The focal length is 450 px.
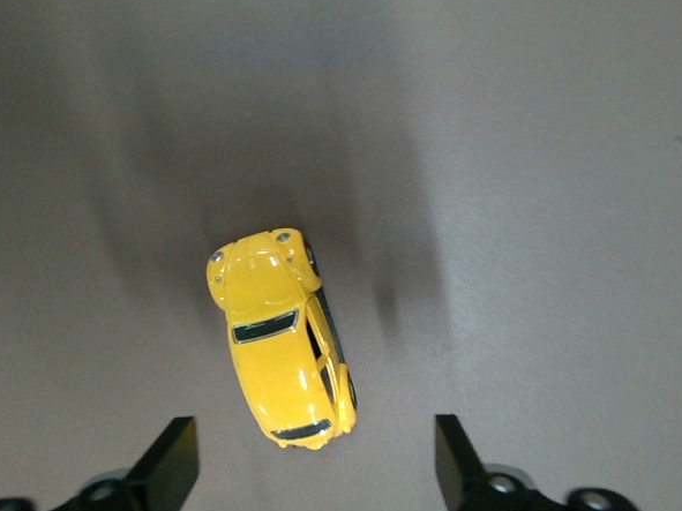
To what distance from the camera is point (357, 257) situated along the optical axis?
0.209 m

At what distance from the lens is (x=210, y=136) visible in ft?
0.669

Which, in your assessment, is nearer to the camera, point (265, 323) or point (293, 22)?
point (265, 323)

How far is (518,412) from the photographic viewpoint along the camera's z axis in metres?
0.217

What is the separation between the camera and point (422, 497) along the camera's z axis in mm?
228

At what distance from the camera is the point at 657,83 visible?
0.189 meters

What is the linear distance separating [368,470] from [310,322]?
102 mm

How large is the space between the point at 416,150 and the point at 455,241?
0.148ft

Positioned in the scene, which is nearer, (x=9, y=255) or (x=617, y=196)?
(x=617, y=196)

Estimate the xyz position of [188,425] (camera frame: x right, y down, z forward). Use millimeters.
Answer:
(-49, 55, 144)

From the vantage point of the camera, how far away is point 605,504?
94 mm

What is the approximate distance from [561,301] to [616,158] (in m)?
0.068

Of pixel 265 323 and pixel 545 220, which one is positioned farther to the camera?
pixel 545 220

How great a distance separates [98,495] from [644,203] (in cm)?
22.9

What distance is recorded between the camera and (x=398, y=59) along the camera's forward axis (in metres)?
0.194

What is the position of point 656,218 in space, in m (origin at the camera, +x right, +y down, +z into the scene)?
(0.142, -0.017, 0.198)

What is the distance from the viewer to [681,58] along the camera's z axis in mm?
187
